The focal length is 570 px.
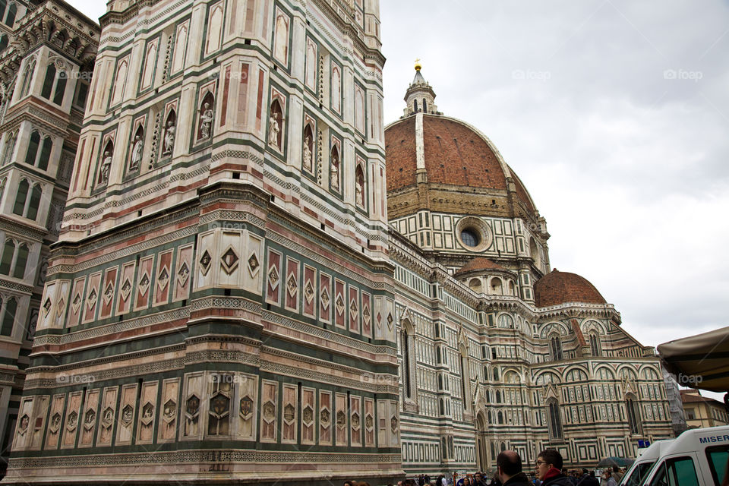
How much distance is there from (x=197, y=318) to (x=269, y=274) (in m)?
2.04

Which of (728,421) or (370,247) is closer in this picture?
(728,421)

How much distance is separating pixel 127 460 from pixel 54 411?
3.26m

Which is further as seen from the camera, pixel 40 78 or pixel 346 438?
pixel 40 78

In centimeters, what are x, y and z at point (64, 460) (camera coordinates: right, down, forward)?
(-696, 506, 1320)

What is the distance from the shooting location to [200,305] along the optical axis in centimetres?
1184

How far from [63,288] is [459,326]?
40386 millimetres

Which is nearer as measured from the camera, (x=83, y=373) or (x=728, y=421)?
(x=728, y=421)

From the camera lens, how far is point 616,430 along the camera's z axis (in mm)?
51219

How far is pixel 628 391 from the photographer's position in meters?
52.9

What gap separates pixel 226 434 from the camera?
10922 mm

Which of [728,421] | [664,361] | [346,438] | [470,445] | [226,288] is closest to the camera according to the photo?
[664,361]

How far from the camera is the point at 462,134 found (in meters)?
76.2

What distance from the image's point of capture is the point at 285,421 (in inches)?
494

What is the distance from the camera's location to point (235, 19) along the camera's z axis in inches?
573

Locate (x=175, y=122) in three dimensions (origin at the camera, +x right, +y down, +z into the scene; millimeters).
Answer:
(-5051, -3209, 15141)

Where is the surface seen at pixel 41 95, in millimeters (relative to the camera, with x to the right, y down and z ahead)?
(-11433, -5226, 20094)

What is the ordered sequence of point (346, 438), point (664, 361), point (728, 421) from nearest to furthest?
point (664, 361)
point (728, 421)
point (346, 438)

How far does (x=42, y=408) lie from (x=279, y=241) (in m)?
7.27

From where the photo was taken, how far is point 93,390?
13508 millimetres

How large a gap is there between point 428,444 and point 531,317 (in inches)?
944

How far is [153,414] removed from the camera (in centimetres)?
1213

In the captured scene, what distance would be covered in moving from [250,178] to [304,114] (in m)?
3.85
